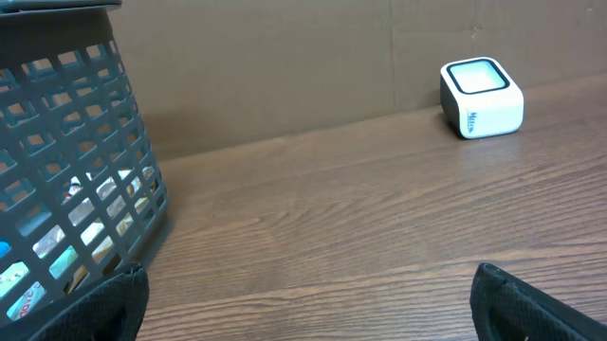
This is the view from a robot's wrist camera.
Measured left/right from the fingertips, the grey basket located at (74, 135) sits 201 millimetres left.
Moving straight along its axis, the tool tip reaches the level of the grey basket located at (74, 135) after 181 millimetres.
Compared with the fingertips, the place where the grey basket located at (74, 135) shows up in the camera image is higher.
